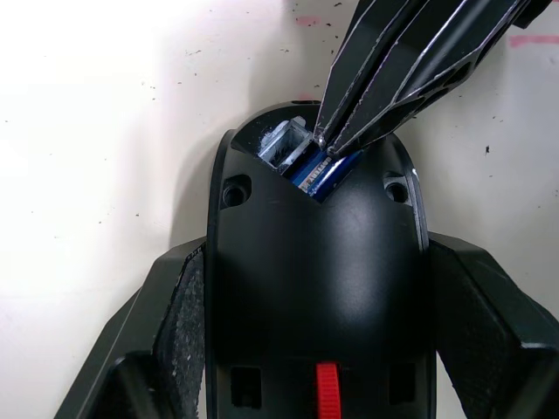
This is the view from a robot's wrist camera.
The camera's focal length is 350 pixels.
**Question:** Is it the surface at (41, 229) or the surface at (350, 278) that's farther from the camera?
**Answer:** Farther: the surface at (41, 229)

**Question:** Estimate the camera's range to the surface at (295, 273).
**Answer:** Its depth is about 3.2 inches.

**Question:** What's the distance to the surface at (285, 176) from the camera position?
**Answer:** 3.5 inches or so.

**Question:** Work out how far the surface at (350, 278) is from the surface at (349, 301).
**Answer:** About 0.2 inches, straight-line.

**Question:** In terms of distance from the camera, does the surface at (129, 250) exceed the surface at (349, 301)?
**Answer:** Yes.

